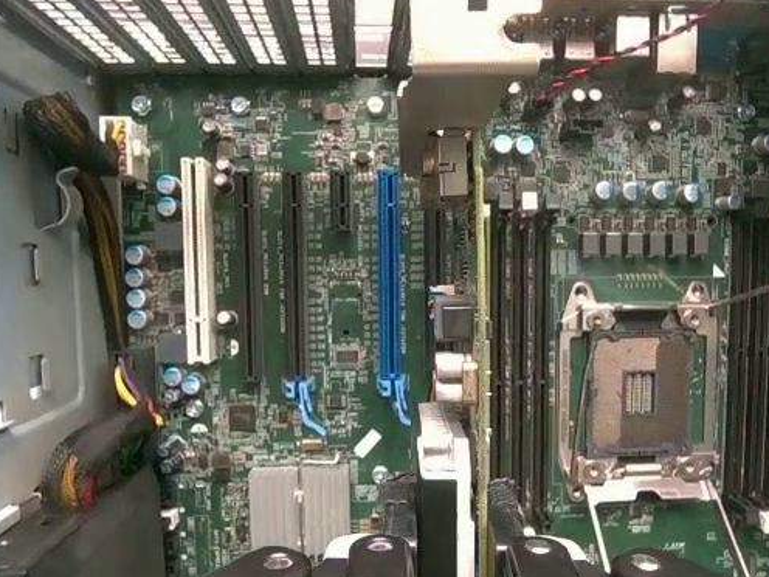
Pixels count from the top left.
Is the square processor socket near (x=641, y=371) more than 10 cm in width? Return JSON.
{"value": false}
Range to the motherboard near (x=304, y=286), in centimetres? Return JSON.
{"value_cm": 27.0}
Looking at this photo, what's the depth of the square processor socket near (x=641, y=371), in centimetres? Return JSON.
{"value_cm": 28.3}
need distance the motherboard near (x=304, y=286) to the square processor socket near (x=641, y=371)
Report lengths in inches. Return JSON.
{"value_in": 6.3}
